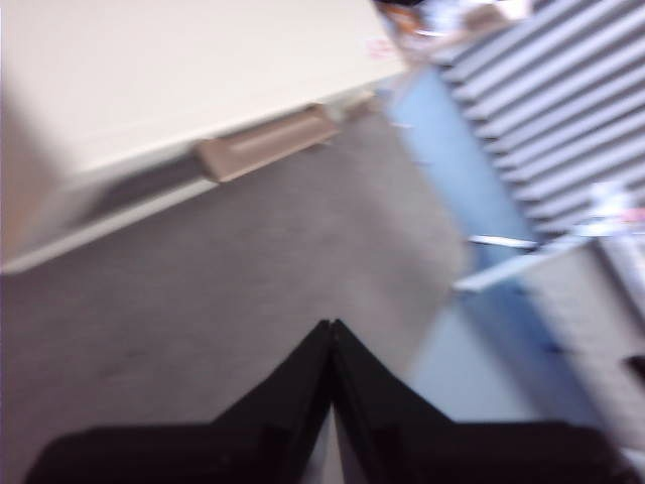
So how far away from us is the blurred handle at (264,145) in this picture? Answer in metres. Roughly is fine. 0.30 m
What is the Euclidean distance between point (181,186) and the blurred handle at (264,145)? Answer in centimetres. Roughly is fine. 12 cm
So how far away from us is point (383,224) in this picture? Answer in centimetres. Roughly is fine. 69 cm
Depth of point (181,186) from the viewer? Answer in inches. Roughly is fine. 15 in
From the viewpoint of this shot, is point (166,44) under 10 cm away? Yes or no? no
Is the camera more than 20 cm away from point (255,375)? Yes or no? yes
